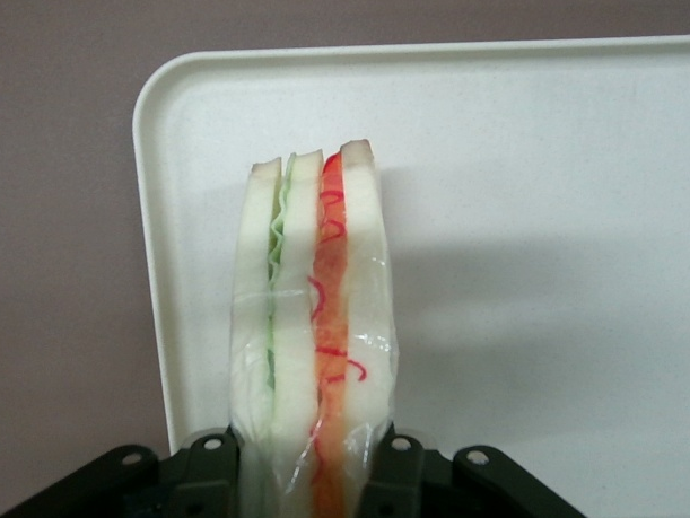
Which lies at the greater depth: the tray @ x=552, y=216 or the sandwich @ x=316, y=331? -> the tray
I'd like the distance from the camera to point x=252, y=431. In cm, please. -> about 12.3 cm
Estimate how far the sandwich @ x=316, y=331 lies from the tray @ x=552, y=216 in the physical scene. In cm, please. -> about 14.5 cm
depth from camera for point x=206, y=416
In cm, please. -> about 22.5 cm
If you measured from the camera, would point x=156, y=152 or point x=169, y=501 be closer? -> point x=169, y=501
